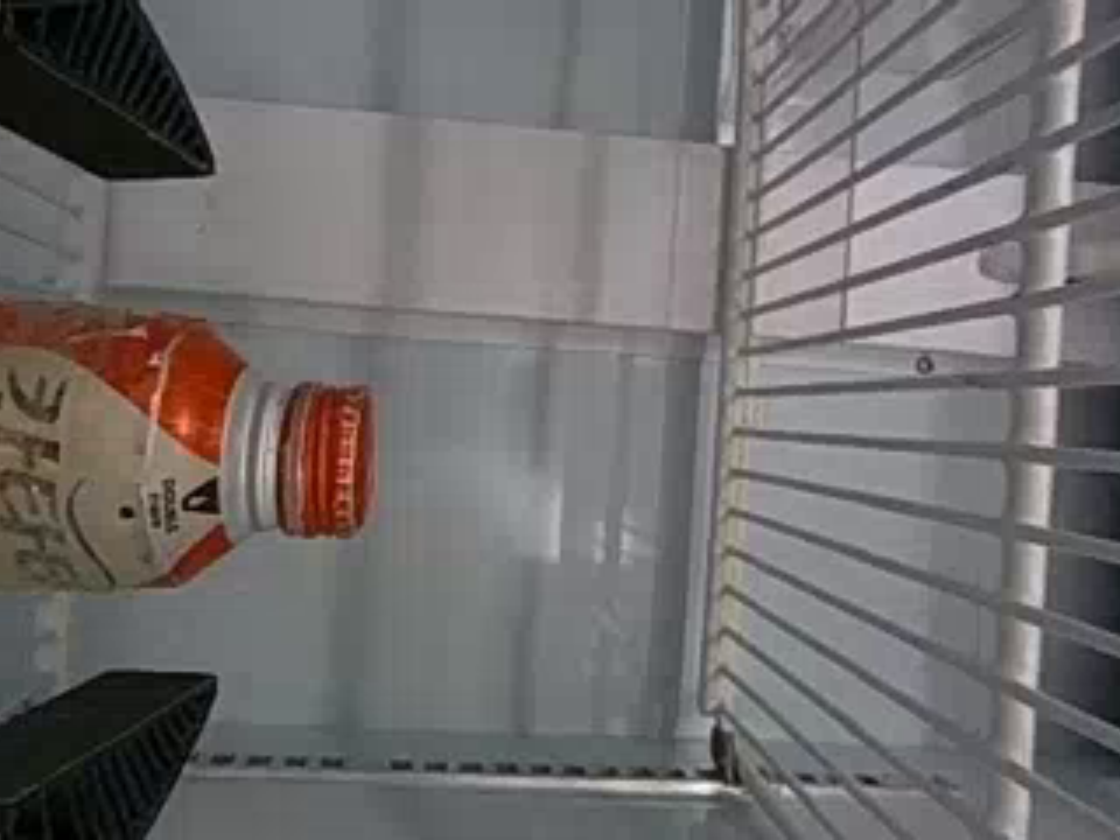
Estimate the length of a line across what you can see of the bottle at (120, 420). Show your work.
Real size ~ 6.3 cm
Edge pixels: (120, 313), (120, 589)
Size in pixels = 589 - 313 = 276 px
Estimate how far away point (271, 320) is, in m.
0.334
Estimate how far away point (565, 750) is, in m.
0.336
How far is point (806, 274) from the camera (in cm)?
32.8
